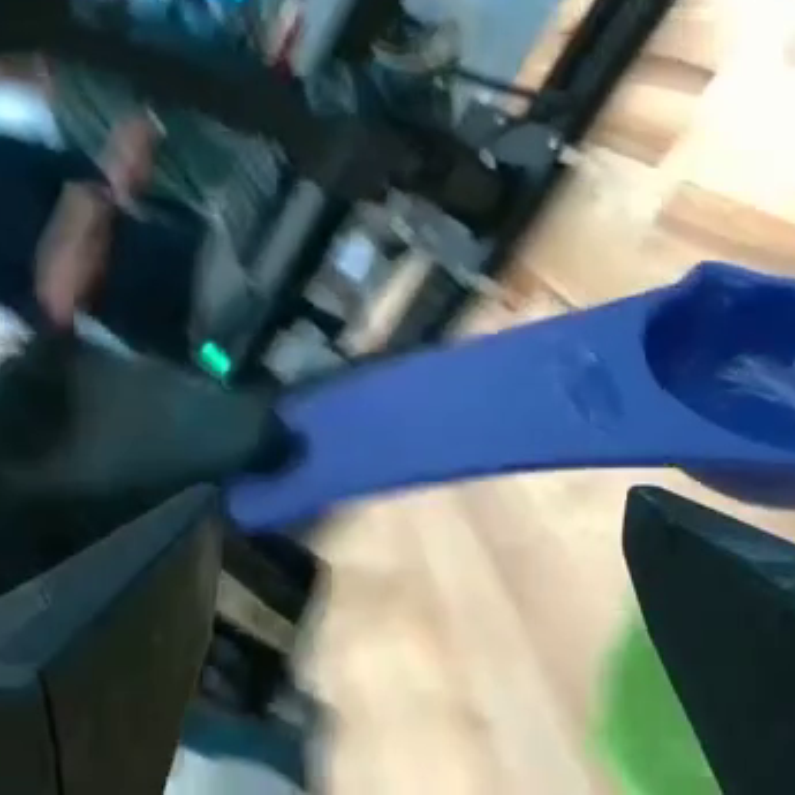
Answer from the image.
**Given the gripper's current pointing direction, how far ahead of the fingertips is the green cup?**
7.6 centimetres ahead.

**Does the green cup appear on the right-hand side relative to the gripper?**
yes

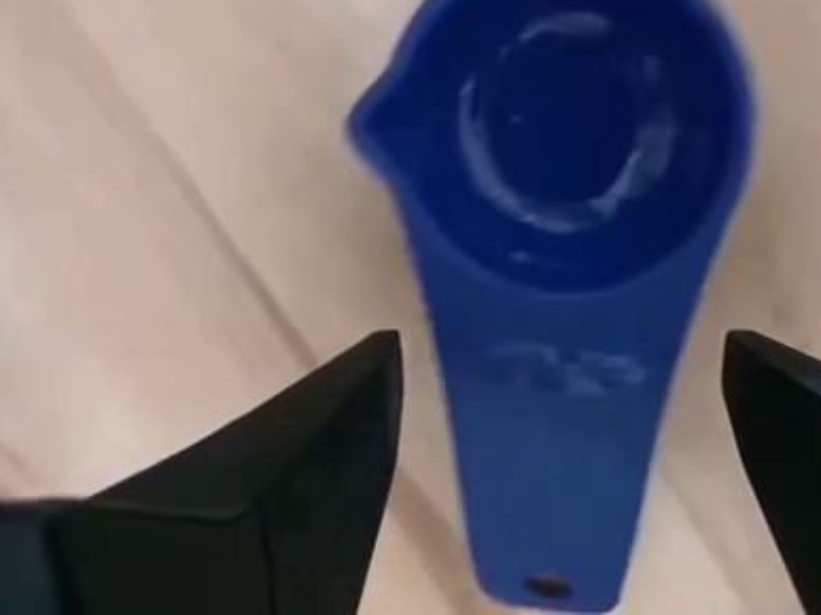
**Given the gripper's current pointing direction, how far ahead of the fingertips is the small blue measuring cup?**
1.2 centimetres ahead.

